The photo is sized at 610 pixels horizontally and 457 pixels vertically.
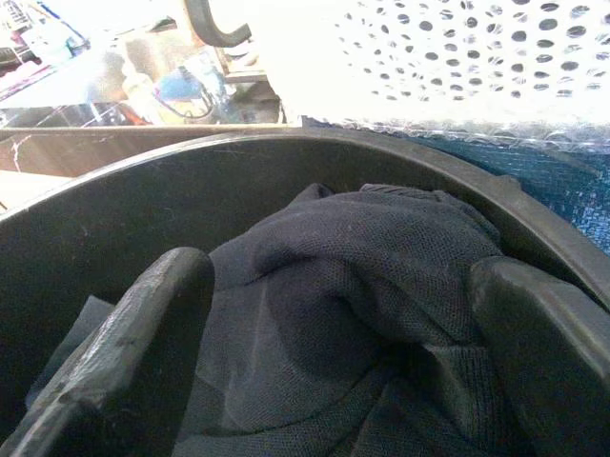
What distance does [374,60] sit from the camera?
0.535 feet

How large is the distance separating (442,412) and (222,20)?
381 millimetres

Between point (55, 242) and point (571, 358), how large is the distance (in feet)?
0.887

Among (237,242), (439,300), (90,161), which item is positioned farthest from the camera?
(90,161)

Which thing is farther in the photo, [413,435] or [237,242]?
[237,242]

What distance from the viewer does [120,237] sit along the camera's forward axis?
247mm

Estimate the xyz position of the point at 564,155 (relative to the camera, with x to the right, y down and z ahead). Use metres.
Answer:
(0.102, -0.029, 0.152)

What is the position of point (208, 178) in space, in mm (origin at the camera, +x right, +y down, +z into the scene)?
(-57, -29, 227)

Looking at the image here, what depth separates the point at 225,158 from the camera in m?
0.220

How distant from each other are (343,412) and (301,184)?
13.0 cm

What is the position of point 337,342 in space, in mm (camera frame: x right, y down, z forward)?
(9, 33, 112)

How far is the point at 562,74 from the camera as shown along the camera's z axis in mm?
129

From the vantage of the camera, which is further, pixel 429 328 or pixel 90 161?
pixel 90 161

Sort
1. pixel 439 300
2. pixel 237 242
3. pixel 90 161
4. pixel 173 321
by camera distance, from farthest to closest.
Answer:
pixel 90 161 → pixel 237 242 → pixel 439 300 → pixel 173 321

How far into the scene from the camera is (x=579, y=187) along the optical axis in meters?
0.162

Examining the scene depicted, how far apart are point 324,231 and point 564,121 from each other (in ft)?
0.328

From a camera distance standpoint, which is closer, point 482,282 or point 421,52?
point 482,282

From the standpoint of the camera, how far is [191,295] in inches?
3.37

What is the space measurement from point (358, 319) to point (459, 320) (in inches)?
1.11

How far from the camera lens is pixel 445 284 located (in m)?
0.099

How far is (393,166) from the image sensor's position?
0.173 m

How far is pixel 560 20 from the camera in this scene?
11.8 centimetres

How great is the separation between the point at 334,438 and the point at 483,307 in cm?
5.5
